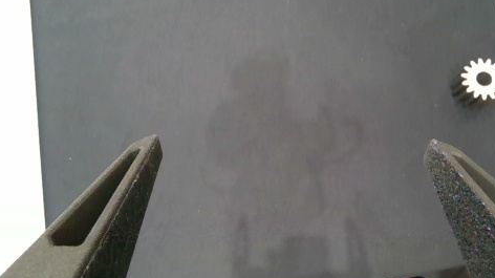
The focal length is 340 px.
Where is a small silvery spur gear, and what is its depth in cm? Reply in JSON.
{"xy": [480, 85], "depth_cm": 32.8}
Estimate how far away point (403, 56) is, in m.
0.367
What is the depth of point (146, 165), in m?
0.108
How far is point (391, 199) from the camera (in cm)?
34.3
